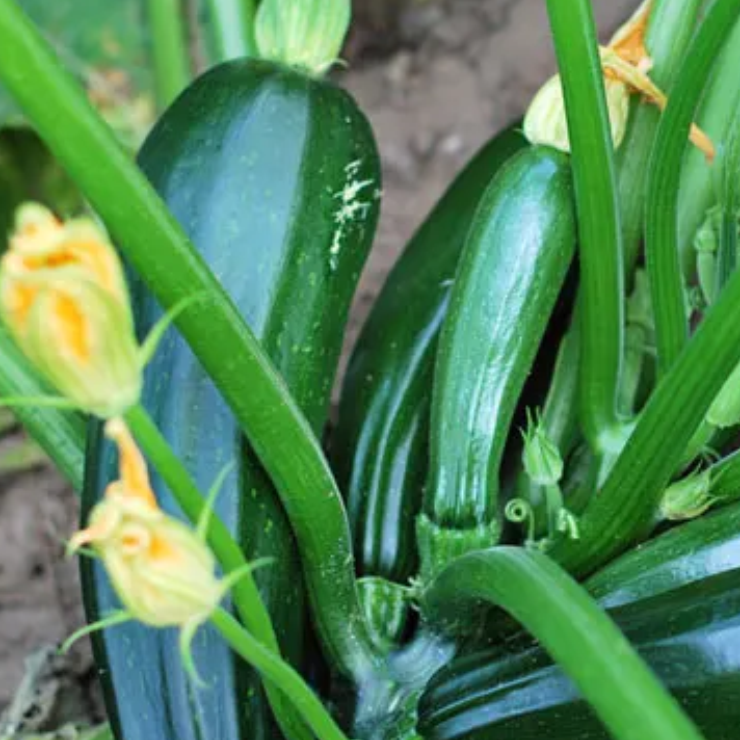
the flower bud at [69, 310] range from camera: 63.9cm
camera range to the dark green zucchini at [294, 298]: 88.3cm
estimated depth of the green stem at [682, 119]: 82.5cm
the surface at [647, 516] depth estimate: 87.8cm
